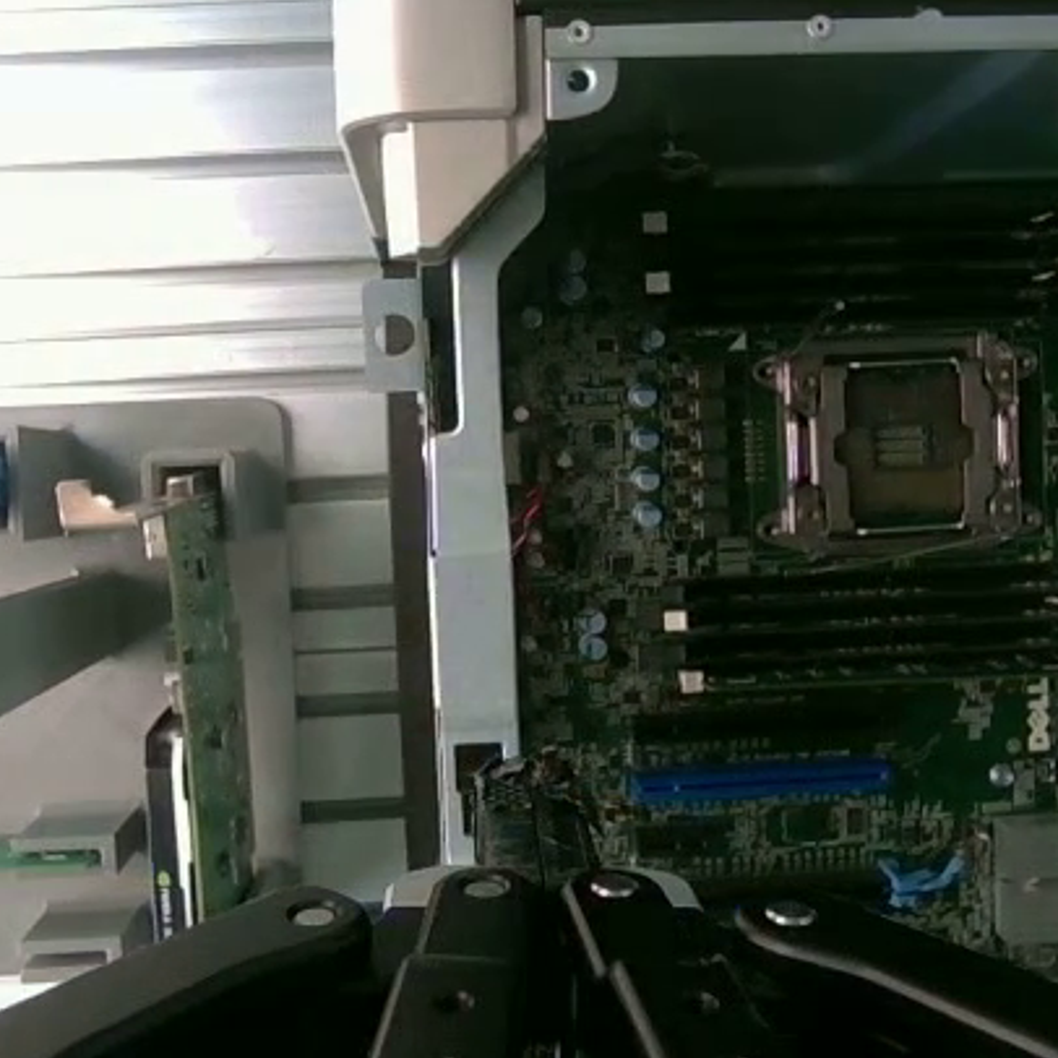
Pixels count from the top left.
If the robot picked up the silver bracket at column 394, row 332, would it need to carry it left or right to reach the motherboard at column 892, row 480?
Right.

Does the processor socket come in wider than 10 centimeters?
Nope.

How far should the processor socket at column 897, row 428 move left/right, up/down and forward/back, in the camera's frame, to reach where the motherboard at column 892, row 480 is? A rough figure will do.
Left: 0 centimeters; down: 2 centimeters; forward: 0 centimeters.

To reach where the silver bracket sits, must the motherboard at column 892, row 480 move closer to the camera or farther from the camera?
Closer.

